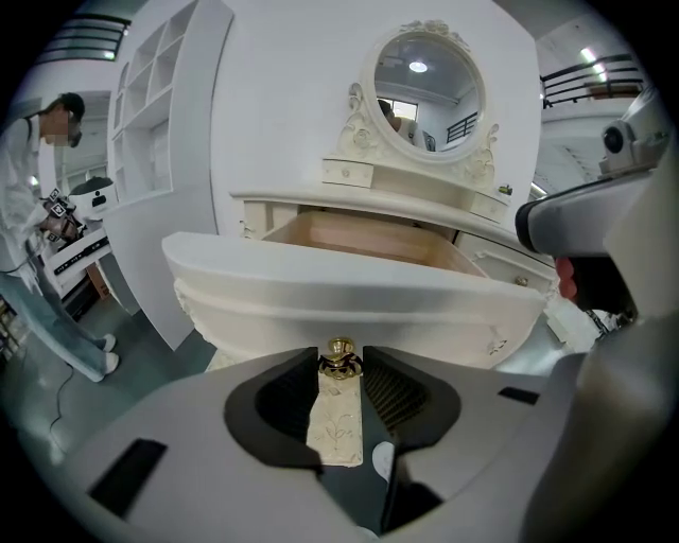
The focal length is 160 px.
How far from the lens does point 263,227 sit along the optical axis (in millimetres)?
328

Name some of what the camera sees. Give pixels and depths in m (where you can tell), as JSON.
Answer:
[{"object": "open drawer", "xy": [350, 281]}, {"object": "gold knob", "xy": [340, 351]}, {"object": "table", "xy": [361, 203], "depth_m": 0.252}]

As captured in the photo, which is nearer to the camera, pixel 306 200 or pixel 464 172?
pixel 306 200

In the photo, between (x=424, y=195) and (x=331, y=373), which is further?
(x=424, y=195)

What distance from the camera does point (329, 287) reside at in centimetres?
9.4

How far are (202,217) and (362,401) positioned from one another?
1055mm

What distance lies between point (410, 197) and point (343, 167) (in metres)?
0.24

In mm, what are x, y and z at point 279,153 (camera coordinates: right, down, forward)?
(-260, -514, 571)

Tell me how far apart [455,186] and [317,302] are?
63.3 centimetres

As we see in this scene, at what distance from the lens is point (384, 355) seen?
0.08 metres

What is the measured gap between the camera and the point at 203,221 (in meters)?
0.70

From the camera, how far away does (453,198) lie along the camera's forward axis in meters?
0.51

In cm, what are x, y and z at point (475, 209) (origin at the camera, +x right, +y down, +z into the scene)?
(48.9, -22.7, 45.2)

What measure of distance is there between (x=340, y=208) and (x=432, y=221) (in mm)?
167

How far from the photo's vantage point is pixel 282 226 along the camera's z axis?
244 mm

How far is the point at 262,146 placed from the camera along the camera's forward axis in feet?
1.84

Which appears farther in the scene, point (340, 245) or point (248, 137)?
point (248, 137)

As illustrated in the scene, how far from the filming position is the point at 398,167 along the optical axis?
438mm
